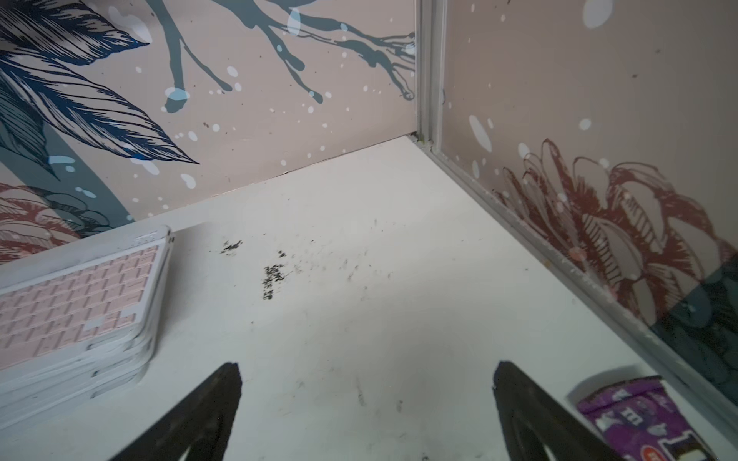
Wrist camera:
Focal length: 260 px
Where does the purple candy packet at [647, 418] sit laterally compared with the fingertips?
A. right by 187 millimeters
B. left by 187 millimeters
A. right by 187 millimeters

how much up/down does the arm need to go, in the gripper frame, to face the purple candy packet at [647, 418] straight on
A. up by 97 millimeters
B. down by 97 millimeters
B. down by 97 millimeters

Distance the end effector must still advance to draw level with the purple candy packet at [647, 418]?
A. 89 millimeters
B. 41 millimeters
C. 191 millimeters
B. 41 millimeters

